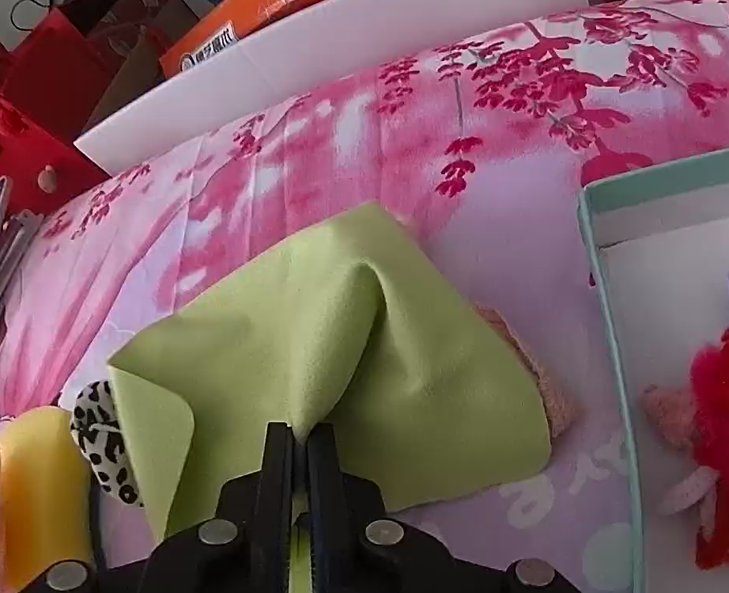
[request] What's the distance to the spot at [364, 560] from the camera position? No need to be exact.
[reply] 3 inches
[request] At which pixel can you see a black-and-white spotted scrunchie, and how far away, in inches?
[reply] [104, 447], 5 inches
